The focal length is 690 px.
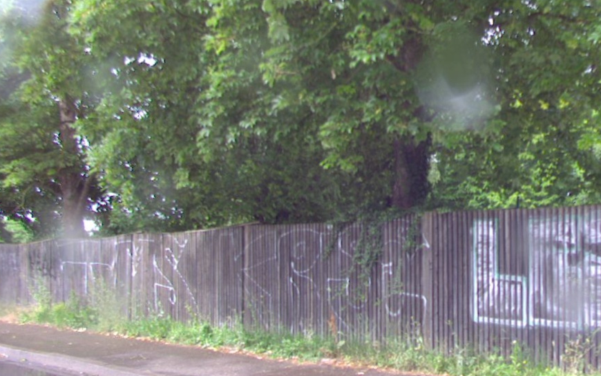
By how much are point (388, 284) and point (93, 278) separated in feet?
29.3

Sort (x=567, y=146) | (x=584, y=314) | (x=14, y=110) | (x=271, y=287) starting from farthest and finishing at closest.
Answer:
(x=14, y=110) → (x=271, y=287) → (x=567, y=146) → (x=584, y=314)

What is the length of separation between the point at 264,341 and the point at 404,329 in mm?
2373

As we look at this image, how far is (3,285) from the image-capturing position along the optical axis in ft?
66.8

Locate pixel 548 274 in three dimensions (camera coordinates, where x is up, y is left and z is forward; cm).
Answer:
(-97, -288, 765)

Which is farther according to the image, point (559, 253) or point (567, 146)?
point (567, 146)

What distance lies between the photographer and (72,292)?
1713 centimetres

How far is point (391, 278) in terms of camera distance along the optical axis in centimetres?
945

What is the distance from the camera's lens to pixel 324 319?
1045 cm

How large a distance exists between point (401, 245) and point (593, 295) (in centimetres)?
321

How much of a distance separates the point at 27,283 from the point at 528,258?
49.1 feet

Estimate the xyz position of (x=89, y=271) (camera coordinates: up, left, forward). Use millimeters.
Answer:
(-1892, 4714, 16476)

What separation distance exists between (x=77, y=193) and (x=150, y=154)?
9.66 meters

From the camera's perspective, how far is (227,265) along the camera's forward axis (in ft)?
40.8

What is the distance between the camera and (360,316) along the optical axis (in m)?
9.87

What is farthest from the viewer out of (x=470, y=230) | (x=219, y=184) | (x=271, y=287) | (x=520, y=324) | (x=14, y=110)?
(x=14, y=110)

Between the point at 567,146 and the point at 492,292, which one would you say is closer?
the point at 492,292

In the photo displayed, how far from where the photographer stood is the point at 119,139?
1156 centimetres

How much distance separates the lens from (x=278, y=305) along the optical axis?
11.3 metres

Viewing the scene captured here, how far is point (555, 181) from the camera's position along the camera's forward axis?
8.27 m

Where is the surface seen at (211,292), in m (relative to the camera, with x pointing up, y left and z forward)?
(-1.86, 1.56, 12.75)

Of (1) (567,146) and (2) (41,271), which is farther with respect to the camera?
(2) (41,271)

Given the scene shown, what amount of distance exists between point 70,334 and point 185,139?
23.4 feet
